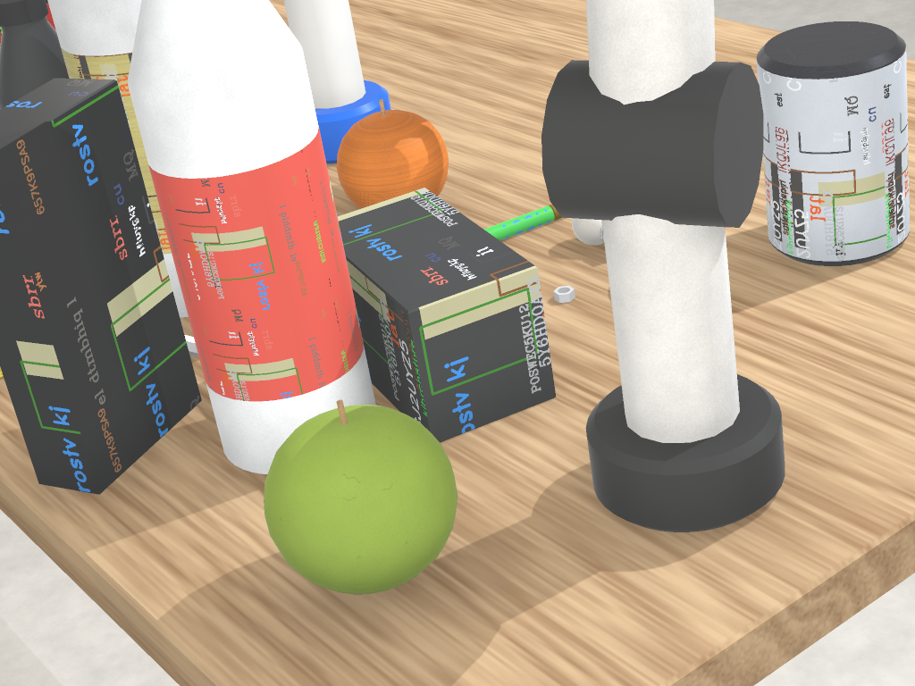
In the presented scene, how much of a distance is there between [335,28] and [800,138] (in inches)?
14.13

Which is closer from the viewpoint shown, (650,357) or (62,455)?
(650,357)

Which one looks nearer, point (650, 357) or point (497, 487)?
point (650, 357)

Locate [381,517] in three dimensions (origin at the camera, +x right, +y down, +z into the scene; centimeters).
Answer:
(-2.9, 6.7, 62.1)

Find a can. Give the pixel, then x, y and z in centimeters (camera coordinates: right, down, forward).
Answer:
(835,142), at (18.9, -10.0, 80.9)

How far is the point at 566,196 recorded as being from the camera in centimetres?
61.7

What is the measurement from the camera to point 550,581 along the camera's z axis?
0.651m

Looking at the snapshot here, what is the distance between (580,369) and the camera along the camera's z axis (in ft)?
2.606

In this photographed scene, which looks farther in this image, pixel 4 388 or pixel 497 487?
pixel 4 388

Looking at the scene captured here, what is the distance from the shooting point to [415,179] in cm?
95.4

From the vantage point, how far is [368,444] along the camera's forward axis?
24.78 inches

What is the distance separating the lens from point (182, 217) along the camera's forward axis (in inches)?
27.43

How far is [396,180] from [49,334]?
0.289m

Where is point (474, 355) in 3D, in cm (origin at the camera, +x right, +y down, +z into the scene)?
(0.8, 0.6, 74.4)

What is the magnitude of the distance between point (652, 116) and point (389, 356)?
0.224 metres

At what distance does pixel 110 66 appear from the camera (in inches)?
33.18

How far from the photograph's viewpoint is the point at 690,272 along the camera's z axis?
0.624 m

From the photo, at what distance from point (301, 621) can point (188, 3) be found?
25.4cm
